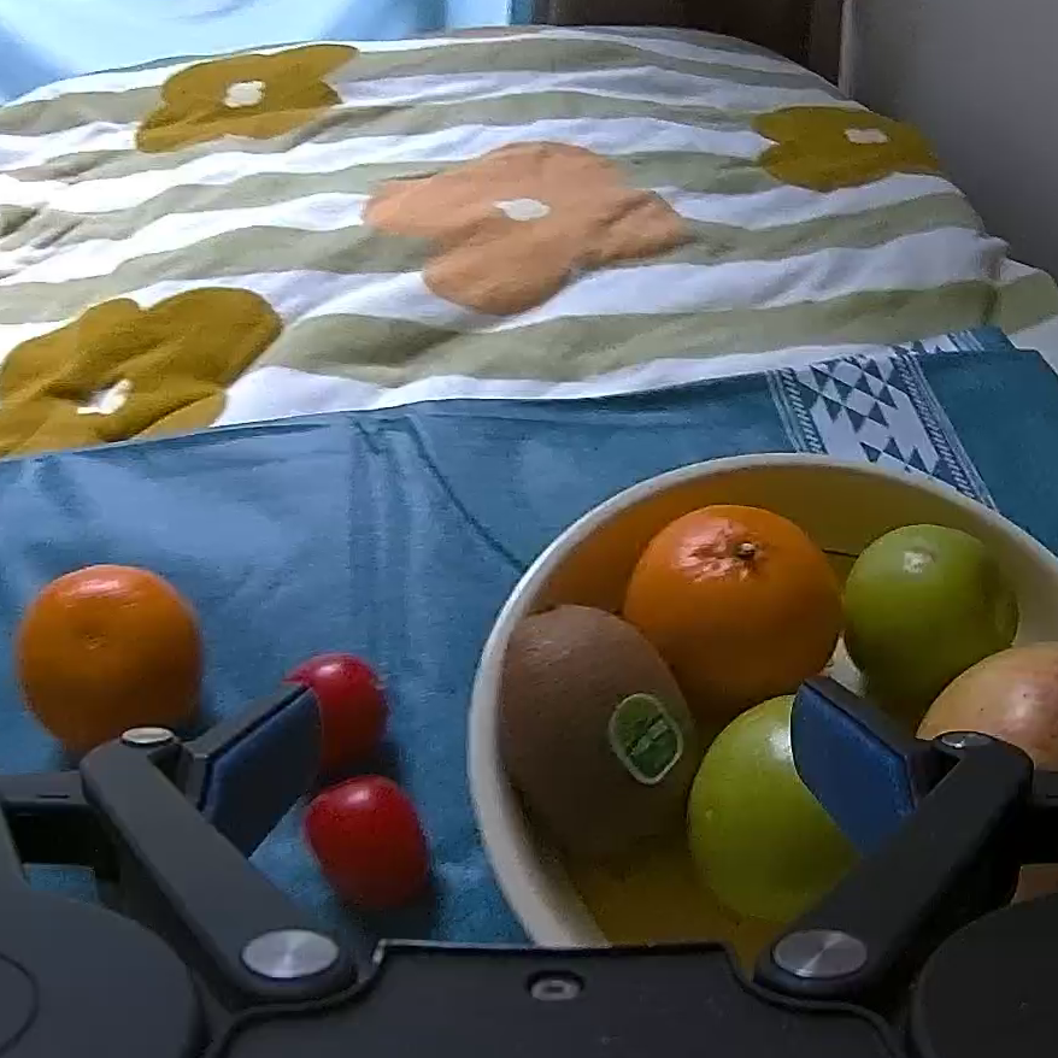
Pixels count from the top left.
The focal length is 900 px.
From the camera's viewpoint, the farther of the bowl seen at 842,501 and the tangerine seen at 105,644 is the bowl.
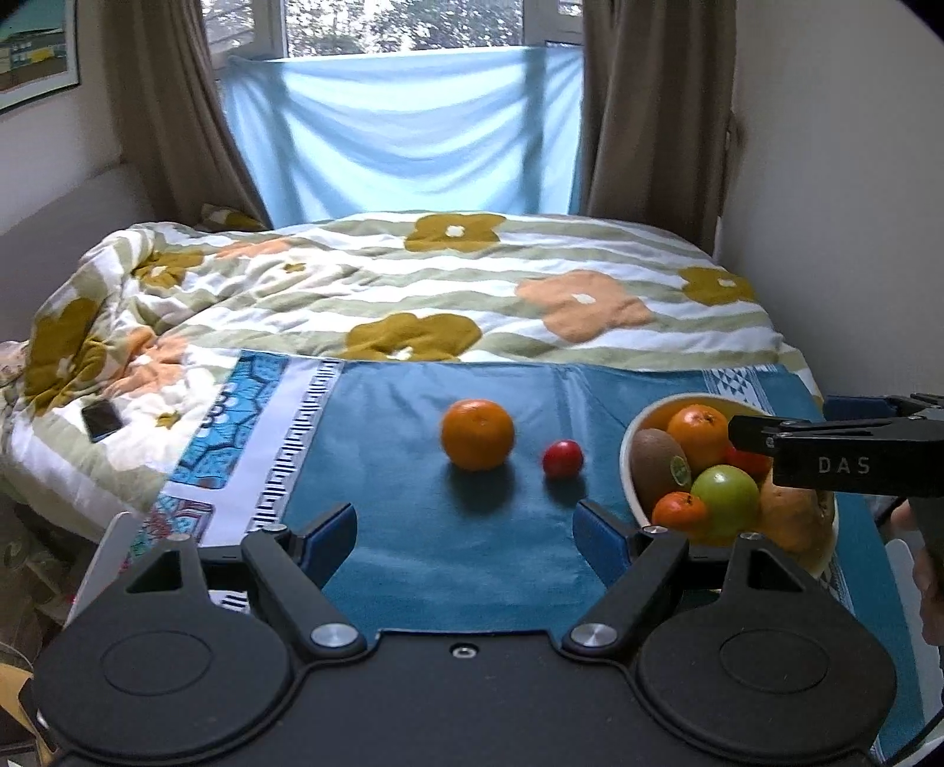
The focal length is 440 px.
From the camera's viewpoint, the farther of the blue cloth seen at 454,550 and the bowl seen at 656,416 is the bowl.
